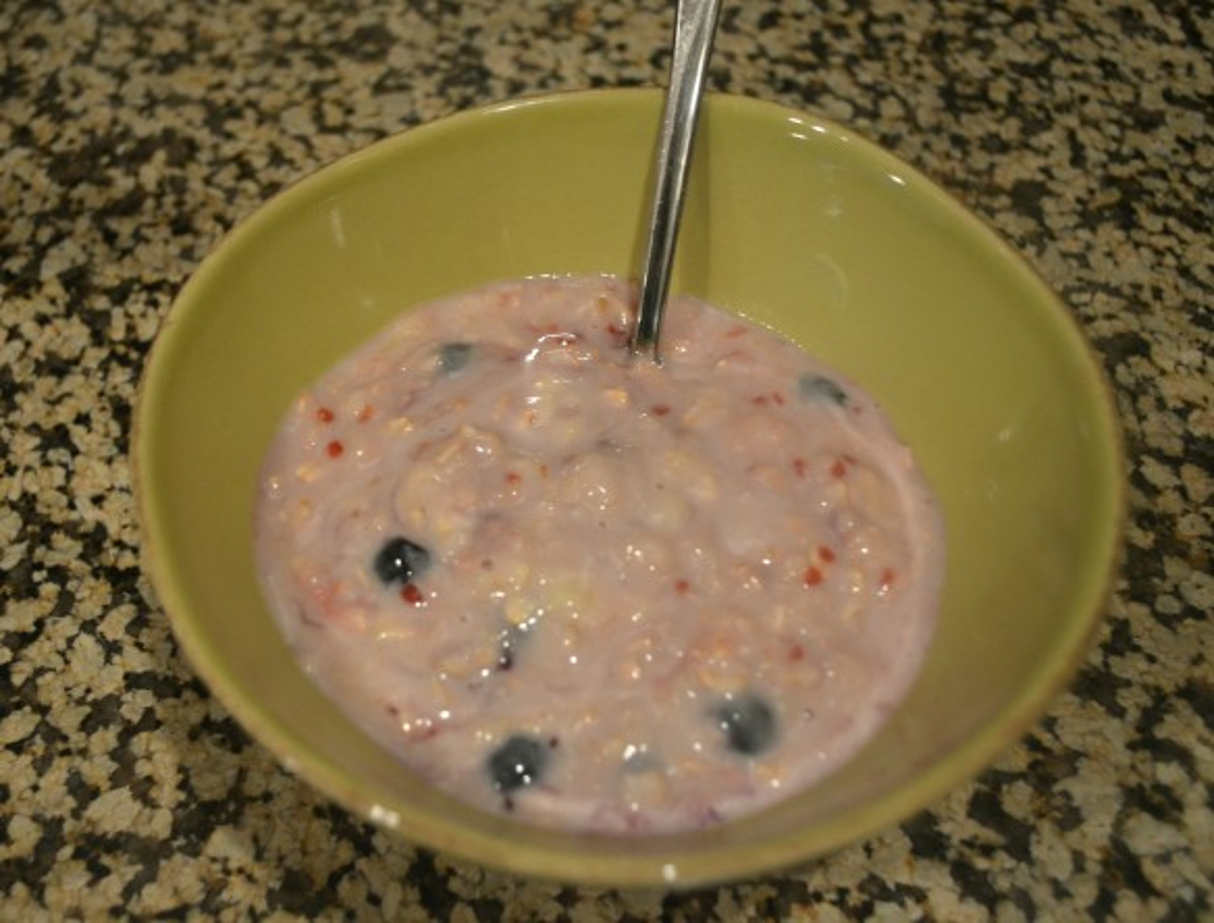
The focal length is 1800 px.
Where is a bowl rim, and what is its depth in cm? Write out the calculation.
Pixel: (562, 853)
Endpoints: (138, 495), (1094, 628)
Size in pixels = sqrt((1094 - 138)^2 + (628 - 495)^2) = 965 px
Actual size: about 13.7 cm
Depth = focal length * actual size / size in pixels = 1800 * 13.7 / 965 = 25.6 cm
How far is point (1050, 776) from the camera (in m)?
0.322
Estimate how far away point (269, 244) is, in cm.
32.5
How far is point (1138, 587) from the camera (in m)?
0.348
